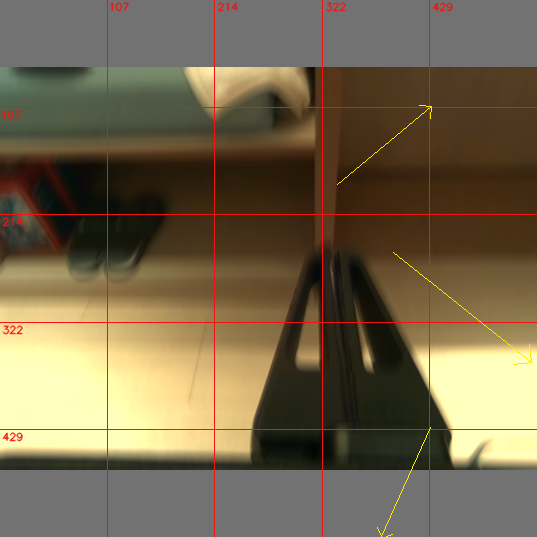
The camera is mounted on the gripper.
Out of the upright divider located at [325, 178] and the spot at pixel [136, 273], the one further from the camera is the spot at pixel [136, 273].
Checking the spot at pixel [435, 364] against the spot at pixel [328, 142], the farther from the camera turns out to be the spot at pixel [435, 364].
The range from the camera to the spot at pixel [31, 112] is 605 millimeters.
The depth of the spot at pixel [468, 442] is 649 millimeters.
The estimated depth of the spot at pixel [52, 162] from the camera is 952 millimeters.
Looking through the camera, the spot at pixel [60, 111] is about 601 millimeters away.
